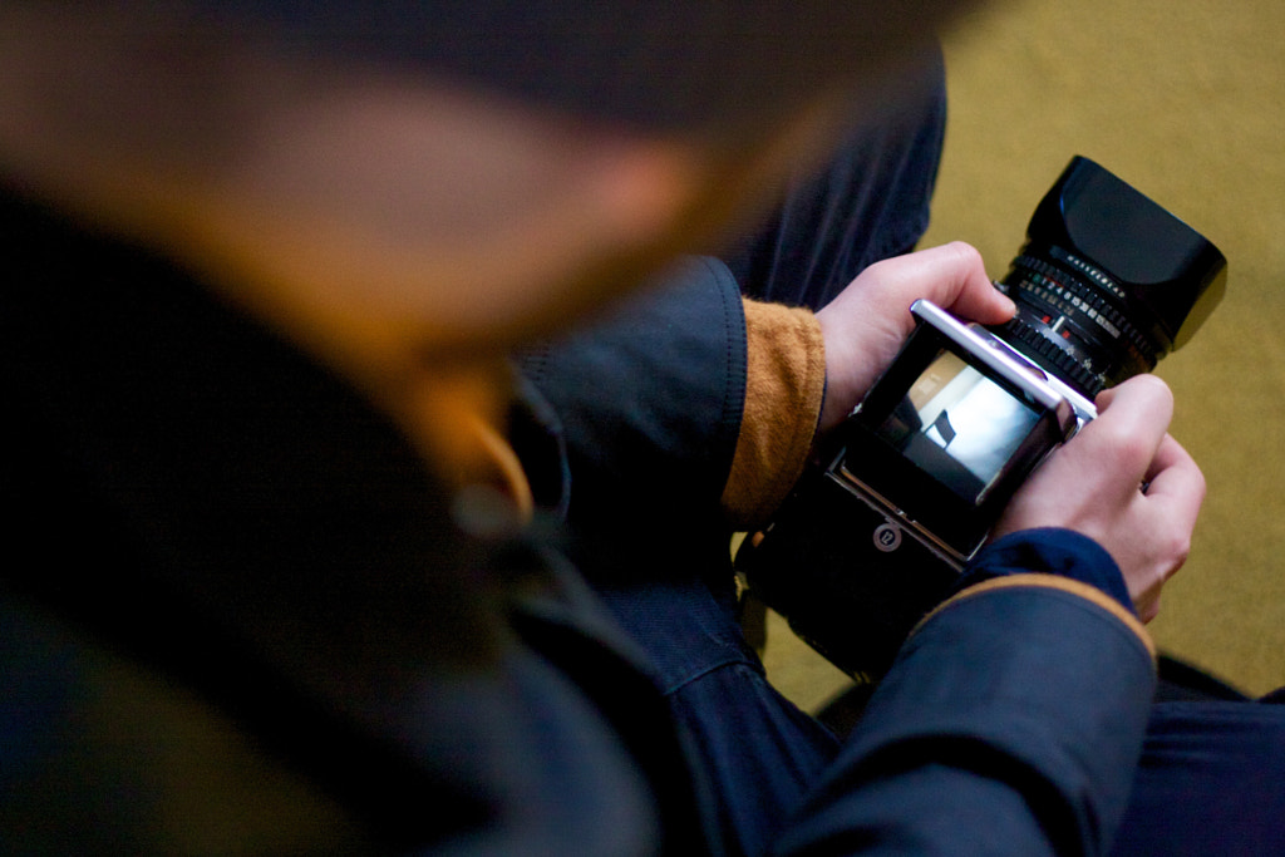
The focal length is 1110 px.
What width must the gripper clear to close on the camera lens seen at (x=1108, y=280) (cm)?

Roughly 7.4 cm

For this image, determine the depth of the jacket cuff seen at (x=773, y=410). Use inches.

Roughly 15.4 in

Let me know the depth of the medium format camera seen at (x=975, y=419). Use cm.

Roughly 36.2 cm

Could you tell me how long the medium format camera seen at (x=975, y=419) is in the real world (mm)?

Roughly 194 mm

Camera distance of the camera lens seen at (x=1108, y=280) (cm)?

Roughly 40.8 cm

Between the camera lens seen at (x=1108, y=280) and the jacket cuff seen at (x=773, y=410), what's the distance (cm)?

Roughly 13.5 cm

